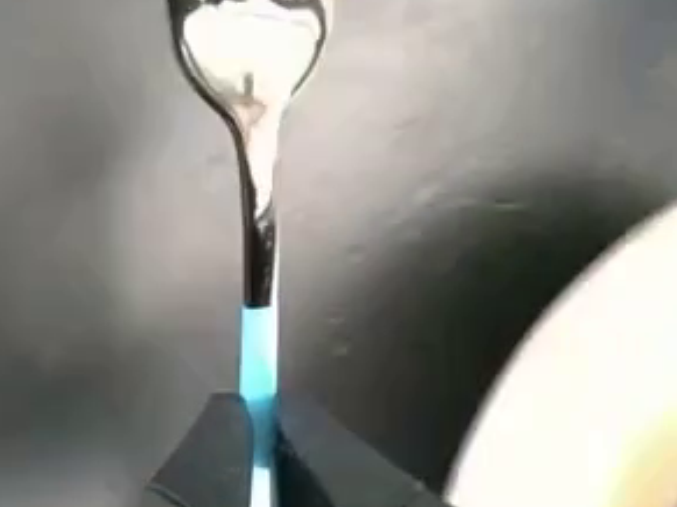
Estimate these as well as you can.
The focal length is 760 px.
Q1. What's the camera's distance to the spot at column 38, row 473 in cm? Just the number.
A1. 14.0

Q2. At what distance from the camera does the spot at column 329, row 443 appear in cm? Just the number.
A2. 8.6

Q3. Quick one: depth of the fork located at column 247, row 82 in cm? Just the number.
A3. 9.5

